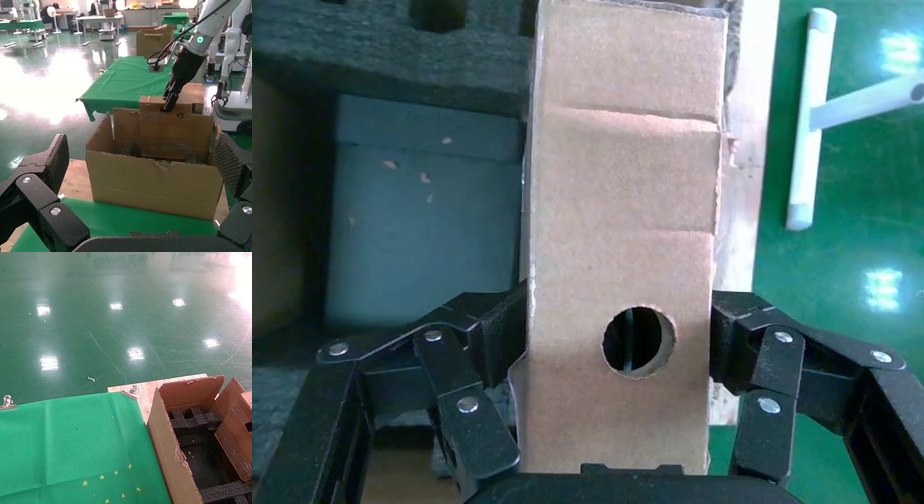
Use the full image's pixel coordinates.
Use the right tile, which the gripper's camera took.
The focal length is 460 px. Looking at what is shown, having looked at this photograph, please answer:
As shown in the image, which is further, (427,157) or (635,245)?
(427,157)

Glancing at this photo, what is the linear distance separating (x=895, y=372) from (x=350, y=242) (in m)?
0.42

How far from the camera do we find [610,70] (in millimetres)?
122

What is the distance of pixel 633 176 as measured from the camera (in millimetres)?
124

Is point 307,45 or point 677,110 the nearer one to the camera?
point 677,110

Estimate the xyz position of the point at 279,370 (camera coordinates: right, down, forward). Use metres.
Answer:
(-0.216, 0.083, 0.314)

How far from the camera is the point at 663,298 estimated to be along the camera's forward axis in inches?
5.00

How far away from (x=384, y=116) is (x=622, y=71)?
0.33 meters

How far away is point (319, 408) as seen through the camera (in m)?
0.08

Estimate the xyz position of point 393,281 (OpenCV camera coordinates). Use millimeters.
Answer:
(-183, 27, 426)

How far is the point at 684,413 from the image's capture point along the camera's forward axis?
12.9cm

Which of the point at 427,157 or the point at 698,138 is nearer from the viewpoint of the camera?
the point at 698,138

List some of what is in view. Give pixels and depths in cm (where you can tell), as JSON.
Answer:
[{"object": "white stand", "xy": [807, 115]}, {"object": "box", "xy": [620, 190], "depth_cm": 12.4}]

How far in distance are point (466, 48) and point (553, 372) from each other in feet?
0.88

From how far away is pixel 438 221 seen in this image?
1.406ft

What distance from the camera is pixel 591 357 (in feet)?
0.41

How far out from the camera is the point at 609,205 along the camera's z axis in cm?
12.4

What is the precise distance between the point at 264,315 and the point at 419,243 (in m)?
0.14
